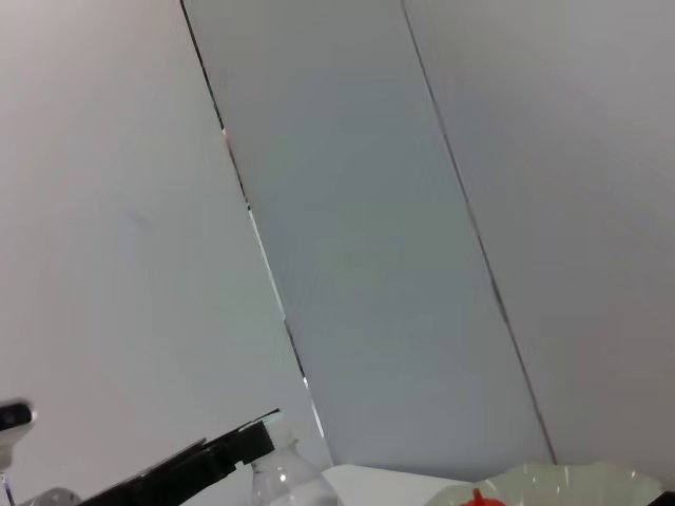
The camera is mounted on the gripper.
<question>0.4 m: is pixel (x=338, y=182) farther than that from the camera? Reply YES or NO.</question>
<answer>YES</answer>
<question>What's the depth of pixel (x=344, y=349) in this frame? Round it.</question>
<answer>0.87 m</answer>
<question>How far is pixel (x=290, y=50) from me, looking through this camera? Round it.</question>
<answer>0.81 m</answer>
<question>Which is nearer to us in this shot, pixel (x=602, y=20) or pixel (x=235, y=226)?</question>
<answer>Pixel (x=602, y=20)</answer>
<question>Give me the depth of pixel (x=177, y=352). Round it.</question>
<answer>0.87 m</answer>
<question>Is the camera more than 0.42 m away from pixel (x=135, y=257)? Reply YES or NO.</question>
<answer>YES</answer>
